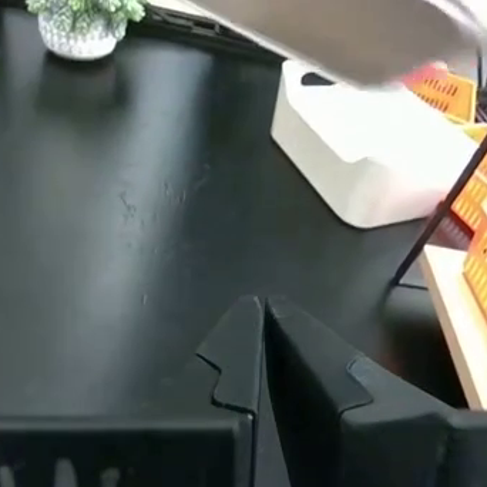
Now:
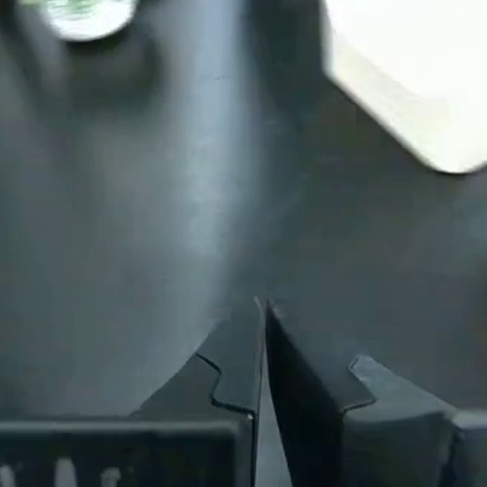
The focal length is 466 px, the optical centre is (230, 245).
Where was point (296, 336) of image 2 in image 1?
on the gripper
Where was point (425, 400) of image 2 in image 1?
on the gripper
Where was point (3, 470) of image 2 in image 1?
on the gripper
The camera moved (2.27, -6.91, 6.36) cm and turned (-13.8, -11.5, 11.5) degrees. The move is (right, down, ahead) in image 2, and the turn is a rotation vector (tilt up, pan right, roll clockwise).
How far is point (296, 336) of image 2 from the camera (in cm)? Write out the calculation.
In image 1: it moves with the camera, so can't triangulate
Depth by eye ≈ 8.2 cm
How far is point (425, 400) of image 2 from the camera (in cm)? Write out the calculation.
In image 1: it moves with the camera, so can't triangulate
Depth by eye ≈ 6.1 cm
